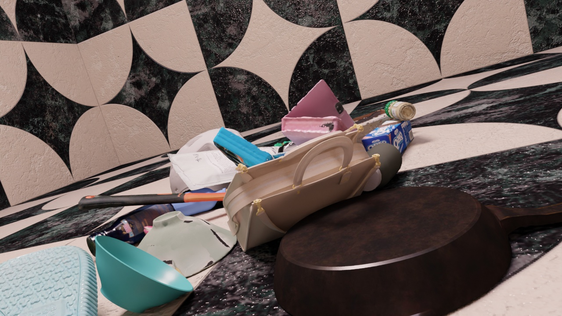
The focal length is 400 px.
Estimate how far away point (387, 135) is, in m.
0.836
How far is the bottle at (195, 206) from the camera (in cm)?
82.9
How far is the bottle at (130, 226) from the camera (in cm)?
74.0
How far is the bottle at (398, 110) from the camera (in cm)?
89.5
